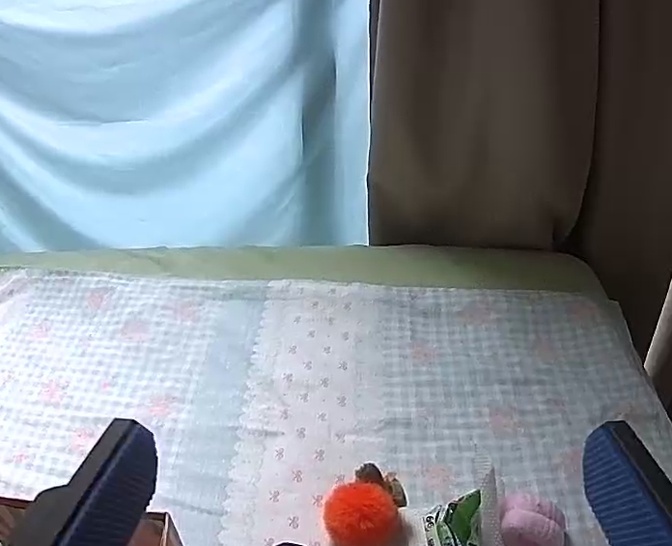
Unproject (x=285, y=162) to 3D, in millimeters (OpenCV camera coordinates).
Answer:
(-105, -227, 1207)

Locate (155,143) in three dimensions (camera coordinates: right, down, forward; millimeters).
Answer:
(-379, -270, 1184)

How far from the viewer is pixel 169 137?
46.35 inches

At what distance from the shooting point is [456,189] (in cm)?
97.4

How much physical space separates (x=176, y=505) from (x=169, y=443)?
0.096 m

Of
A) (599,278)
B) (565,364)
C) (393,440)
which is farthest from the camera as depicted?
(599,278)

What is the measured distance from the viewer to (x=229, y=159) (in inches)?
47.43

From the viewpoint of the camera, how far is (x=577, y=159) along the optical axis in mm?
902

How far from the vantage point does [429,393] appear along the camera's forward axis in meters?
0.741

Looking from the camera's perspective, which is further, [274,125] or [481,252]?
[274,125]

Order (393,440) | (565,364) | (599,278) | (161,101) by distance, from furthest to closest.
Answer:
(161,101)
(599,278)
(565,364)
(393,440)

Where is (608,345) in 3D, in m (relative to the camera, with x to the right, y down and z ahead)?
(0.388, 0.104, 0.778)

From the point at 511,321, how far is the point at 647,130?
389mm

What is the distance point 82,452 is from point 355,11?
87.6cm

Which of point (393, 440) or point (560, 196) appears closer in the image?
point (393, 440)

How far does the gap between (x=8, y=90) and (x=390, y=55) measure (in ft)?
2.792

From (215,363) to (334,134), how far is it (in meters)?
0.571

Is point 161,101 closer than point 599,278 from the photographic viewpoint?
No

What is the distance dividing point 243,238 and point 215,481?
736mm

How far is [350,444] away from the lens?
679 mm

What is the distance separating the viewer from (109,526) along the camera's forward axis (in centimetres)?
9.3

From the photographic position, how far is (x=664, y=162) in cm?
85.5

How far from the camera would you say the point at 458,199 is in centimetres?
98.5
